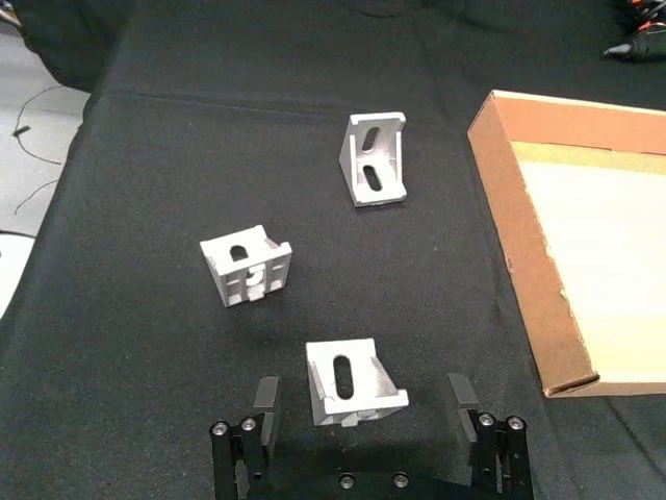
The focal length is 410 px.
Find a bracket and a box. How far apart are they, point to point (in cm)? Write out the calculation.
Bracket: at (370, 155), depth ≈ 27.3 cm
Box: at (572, 171), depth ≈ 31.8 cm
Gap in the image plane ≈ 16.2 cm
Depth gap = 31.8 - 27.3 = 4.5 cm
Straight-line distance = √(gap in the image plane² + depth gap²) = √(16.2² + 4.5²) = 16.8 cm
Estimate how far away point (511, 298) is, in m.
0.251
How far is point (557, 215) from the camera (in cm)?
29.2
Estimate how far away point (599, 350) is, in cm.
24.4
